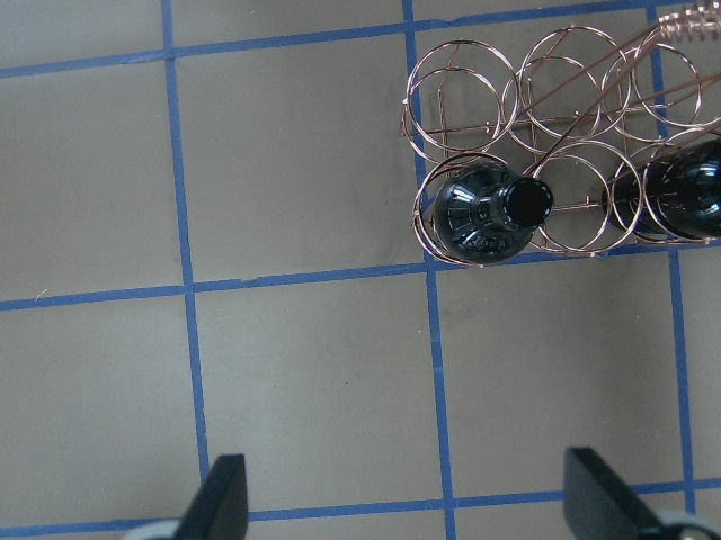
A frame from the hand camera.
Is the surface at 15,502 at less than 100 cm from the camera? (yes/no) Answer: yes
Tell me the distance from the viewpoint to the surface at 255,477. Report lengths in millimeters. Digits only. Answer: 530
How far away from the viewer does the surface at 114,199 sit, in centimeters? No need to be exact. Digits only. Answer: 53
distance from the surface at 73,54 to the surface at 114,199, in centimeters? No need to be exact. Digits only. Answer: 15
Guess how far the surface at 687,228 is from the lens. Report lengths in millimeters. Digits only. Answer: 376
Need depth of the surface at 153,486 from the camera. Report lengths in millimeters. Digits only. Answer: 534
